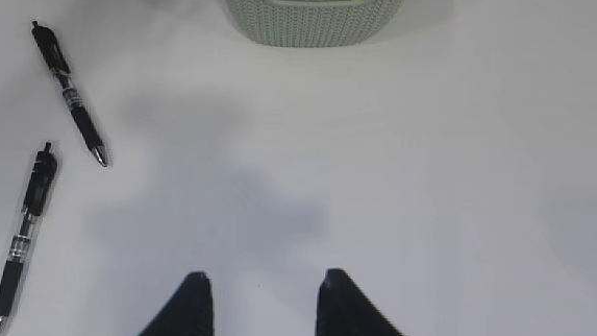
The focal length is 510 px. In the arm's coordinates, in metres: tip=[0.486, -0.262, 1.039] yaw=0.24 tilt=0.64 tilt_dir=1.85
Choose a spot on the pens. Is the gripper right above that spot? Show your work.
Pens: at (23, 241)
Going straight down, the gripper lands at: (265, 287)
Offset right in the image ~ -0.177 m
Offset up in the image ~ 0.036 m
Image right, in the arm's axes = (cos(yaw), sin(yaw)) = (cos(0.24), sin(0.24)) = (0.971, 0.238)
Image up, in the arm's axes = (-sin(yaw), cos(yaw)) = (-0.238, 0.971)
Move = offset right * image right + offset up * image up = -0.177 * (0.971, 0.238) + 0.036 * (-0.238, 0.971) = (-0.180, -0.007) m
Goal = tip + move = (0.486, -0.262) + (-0.180, -0.007) = (0.306, -0.269) m
Length of the move = sqrt((-0.180)**2 + (-0.007)**2) = 0.180 m
Lined up (within 0.02 m)? 0.180 >= 0.02, so no
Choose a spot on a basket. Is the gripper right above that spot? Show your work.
Basket: at (316, 9)
Going straight down, the gripper lands at: (265, 287)
Offset right in the image ~ 0.038 m
Offset up in the image ~ 0.192 m
Image right, in the arm's axes = (cos(yaw), sin(yaw)) = (cos(0.24), sin(0.24)) = (0.971, 0.238)
Image up, in the arm's axes = (-sin(yaw), cos(yaw)) = (-0.238, 0.971)
Move = offset right * image right + offset up * image up = 0.038 * (0.971, 0.238) + 0.192 * (-0.238, 0.971) = (-0.009, 0.195) m
Goal = tip + move = (0.486, -0.262) + (-0.009, 0.195) = (0.477, -0.067) m
Length of the move = sqrt((-0.009)**2 + 0.195**2) = 0.195 m
Lined up (within 0.02 m)? 0.195 >= 0.02, so no
